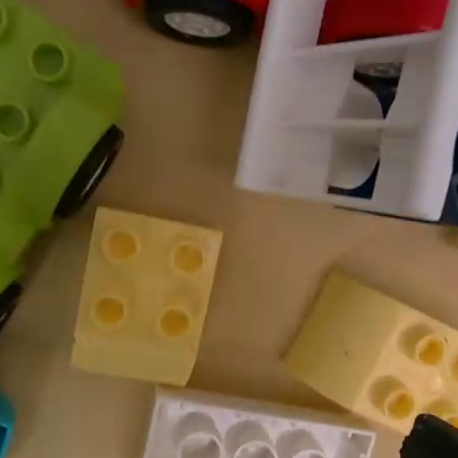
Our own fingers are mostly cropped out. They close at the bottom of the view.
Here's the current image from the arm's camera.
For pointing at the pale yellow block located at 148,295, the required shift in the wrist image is up.
